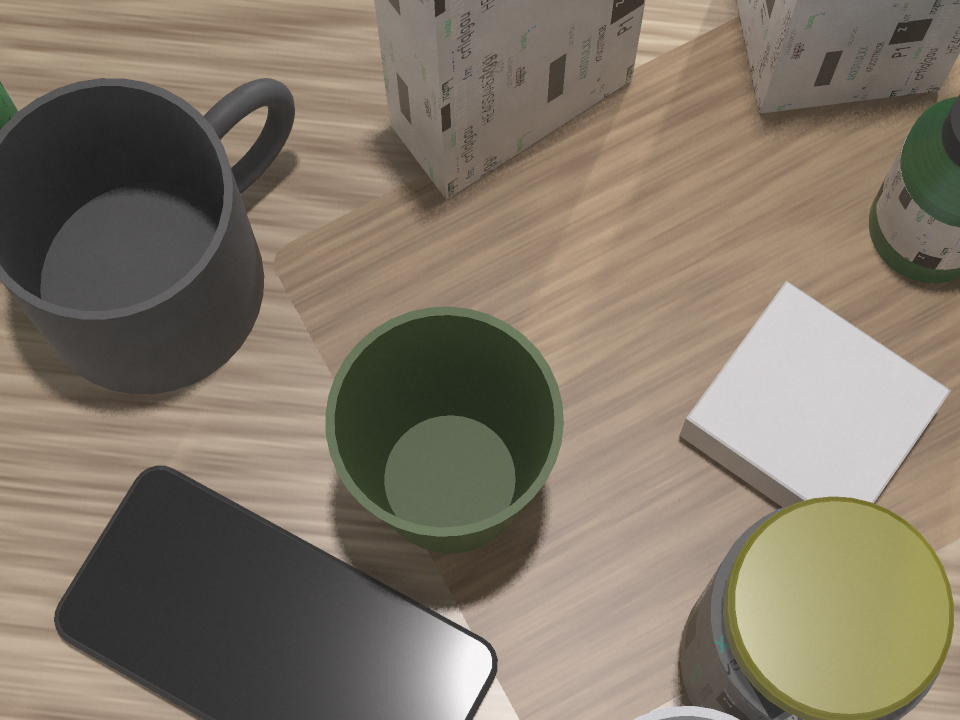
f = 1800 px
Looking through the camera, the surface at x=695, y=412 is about 64.6 cm away.
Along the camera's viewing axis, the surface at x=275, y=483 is 66.6 cm out.
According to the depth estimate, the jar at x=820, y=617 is 53.0 cm from the camera.
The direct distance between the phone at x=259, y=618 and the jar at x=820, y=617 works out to 21.2 cm.
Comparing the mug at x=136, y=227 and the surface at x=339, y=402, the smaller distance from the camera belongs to the surface at x=339, y=402.
